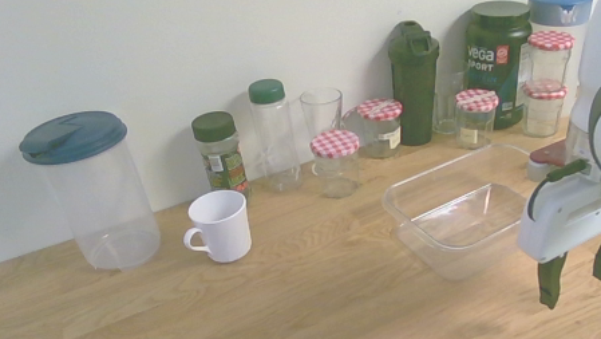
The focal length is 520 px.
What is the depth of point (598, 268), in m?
0.641
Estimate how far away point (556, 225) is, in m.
0.503
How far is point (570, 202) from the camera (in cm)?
49.7
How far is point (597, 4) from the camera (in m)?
0.448
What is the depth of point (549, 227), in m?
0.499
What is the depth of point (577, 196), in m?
0.498
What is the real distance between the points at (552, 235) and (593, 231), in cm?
6.8
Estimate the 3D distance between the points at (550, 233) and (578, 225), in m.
0.042
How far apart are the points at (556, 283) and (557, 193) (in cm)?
12.8
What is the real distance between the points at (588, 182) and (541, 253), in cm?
8.2
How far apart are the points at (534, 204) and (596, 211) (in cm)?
8.2
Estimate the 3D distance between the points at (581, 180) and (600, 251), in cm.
16.0
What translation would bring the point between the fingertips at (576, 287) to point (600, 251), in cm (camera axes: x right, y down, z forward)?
3.0, -4.3, 0.2
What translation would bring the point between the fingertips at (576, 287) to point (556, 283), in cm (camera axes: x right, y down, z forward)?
-4.3, -1.2, -5.4
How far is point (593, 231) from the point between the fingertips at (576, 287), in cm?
10.9
